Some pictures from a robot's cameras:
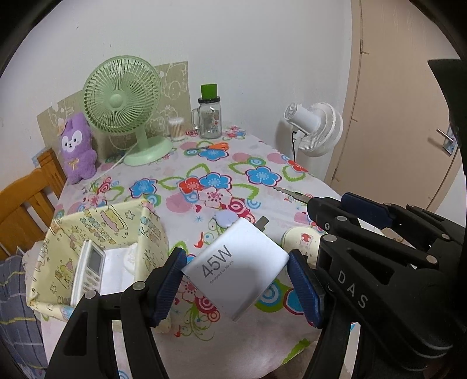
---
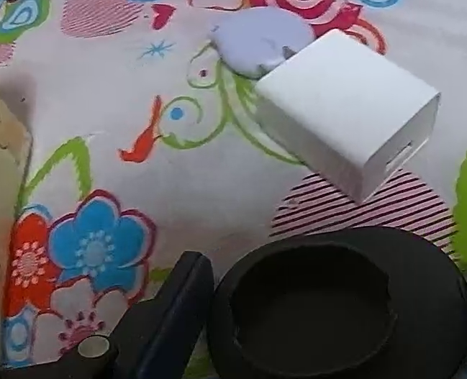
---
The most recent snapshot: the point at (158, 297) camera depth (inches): 3.9
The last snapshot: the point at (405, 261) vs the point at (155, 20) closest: point at (405, 261)
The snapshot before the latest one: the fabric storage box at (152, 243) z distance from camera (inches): 7.7
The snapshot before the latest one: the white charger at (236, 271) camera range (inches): 3.9
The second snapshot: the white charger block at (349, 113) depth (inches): 4.8
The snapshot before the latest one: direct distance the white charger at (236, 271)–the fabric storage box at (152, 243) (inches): 5.4
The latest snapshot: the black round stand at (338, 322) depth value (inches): 4.2
